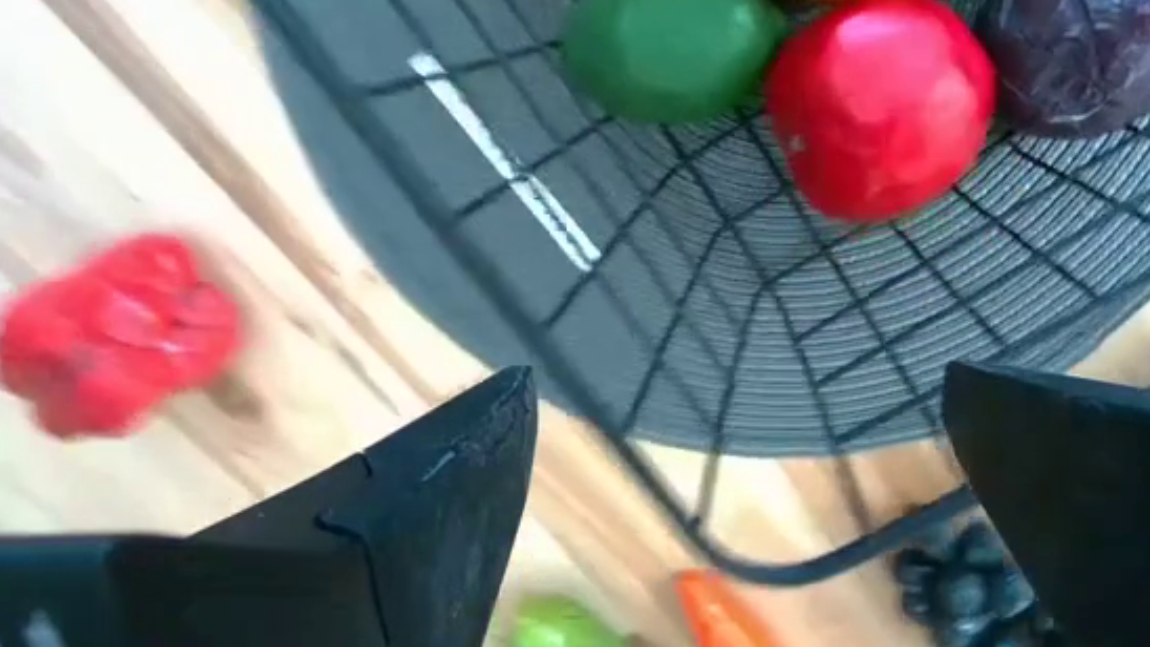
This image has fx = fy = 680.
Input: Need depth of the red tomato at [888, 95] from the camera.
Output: It's roughly 18.2 cm from the lens.
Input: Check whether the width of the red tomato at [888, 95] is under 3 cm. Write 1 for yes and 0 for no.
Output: 0
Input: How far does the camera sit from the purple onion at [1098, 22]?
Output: I'd say 18.6 cm.
